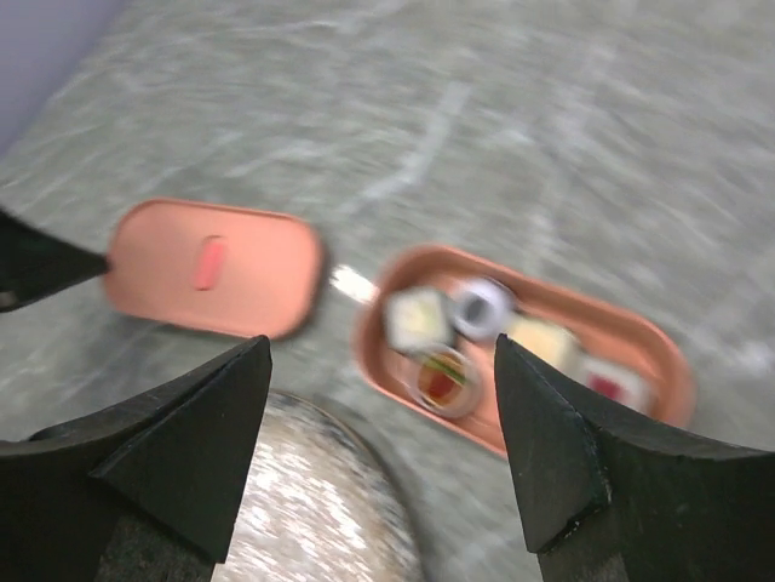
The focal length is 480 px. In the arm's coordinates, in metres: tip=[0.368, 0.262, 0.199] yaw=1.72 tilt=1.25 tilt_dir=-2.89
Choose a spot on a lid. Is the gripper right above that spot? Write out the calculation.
Lid: pixel (197, 266)
Where the gripper would land: (468, 407)
Offset right in the picture ~ -0.214 m
Offset up in the picture ~ 0.118 m
Picture right, in the arm's axes = (cos(yaw), sin(yaw)) = (cos(1.72), sin(1.72)) = (-0.149, 0.989)
Picture up, in the arm's axes = (-sin(yaw), cos(yaw)) = (-0.989, -0.149)
Move = offset right * picture right + offset up * picture up = -0.214 * (-0.149, 0.989) + 0.118 * (-0.989, -0.149) = (-0.085, -0.229) m
Target = tip + move = (0.368, 0.262) + (-0.085, -0.229) = (0.283, 0.033) m
Length of the move = sqrt((-0.085)**2 + (-0.229)**2) = 0.244 m
Lined up (within 0.02 m)? 0.244 >= 0.02, so no
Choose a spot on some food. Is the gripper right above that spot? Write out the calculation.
Food: pixel (418, 324)
Where the gripper would land: (468, 407)
Offset right in the picture ~ -0.028 m
Offset up in the picture ~ 0.053 m
Picture right, in the arm's axes = (cos(yaw), sin(yaw)) = (cos(1.72), sin(1.72)) = (-0.149, 0.989)
Picture up, in the arm's axes = (-sin(yaw), cos(yaw)) = (-0.989, -0.149)
Move = offset right * picture right + offset up * picture up = -0.028 * (-0.149, 0.989) + 0.053 * (-0.989, -0.149) = (-0.048, -0.036) m
Target = tip + move = (0.368, 0.262) + (-0.048, -0.036) = (0.320, 0.226) m
Length of the move = sqrt((-0.048)**2 + (-0.036)**2) = 0.060 m
Lined up (within 0.02 m)? 0.060 >= 0.02, so no
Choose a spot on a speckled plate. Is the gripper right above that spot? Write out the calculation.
Speckled plate: pixel (323, 518)
Where the gripper would land: (468, 407)
Offset right in the picture ~ -0.100 m
Offset up in the picture ~ -0.068 m
Picture right, in the arm's axes = (cos(yaw), sin(yaw)) = (cos(1.72), sin(1.72)) = (-0.149, 0.989)
Picture up, in the arm's axes = (-sin(yaw), cos(yaw)) = (-0.989, -0.149)
Move = offset right * picture right + offset up * picture up = -0.100 * (-0.149, 0.989) + (-0.068) * (-0.989, -0.149) = (0.082, -0.089) m
Target = tip + move = (0.368, 0.262) + (0.082, -0.089) = (0.450, 0.173) m
Length of the move = sqrt(0.082**2 + (-0.089)**2) = 0.121 m
Lined up (within 0.02 m)? 0.121 >= 0.02, so no
